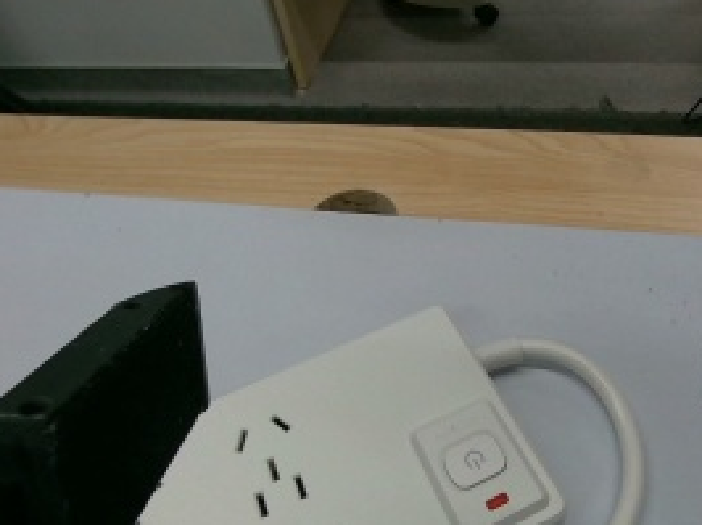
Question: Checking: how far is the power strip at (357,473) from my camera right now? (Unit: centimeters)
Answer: 18 cm

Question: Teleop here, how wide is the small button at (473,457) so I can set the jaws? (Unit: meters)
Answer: 0.02 m

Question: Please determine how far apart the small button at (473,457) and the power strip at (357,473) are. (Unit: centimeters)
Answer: 4 cm

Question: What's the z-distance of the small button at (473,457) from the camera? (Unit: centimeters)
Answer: 18 cm

